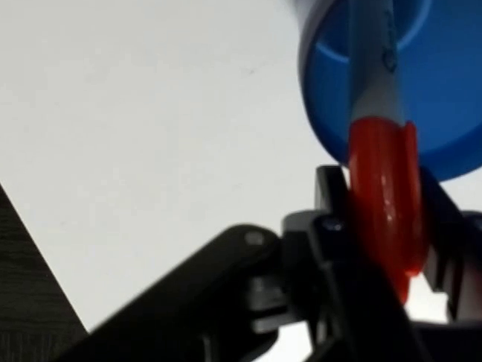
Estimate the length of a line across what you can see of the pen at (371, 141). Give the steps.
Real span ≈ 1.9 cm
Endpoints: (347, 144), (416, 138)
Span in pixels = √((416 - 347)² + (144 - 138)²) = 69 px
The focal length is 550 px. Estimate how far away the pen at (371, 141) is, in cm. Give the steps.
Depth = focal length · real span / span in pixels = 550 · 1.9 / 69 = 15.1 cm
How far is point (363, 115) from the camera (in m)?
0.157
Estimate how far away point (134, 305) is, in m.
0.097
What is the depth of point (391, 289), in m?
0.097
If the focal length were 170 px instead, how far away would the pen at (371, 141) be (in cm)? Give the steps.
Depth = focal length · real span / span in pixels = 170 · 1.9 / 69 = 4.7 cm
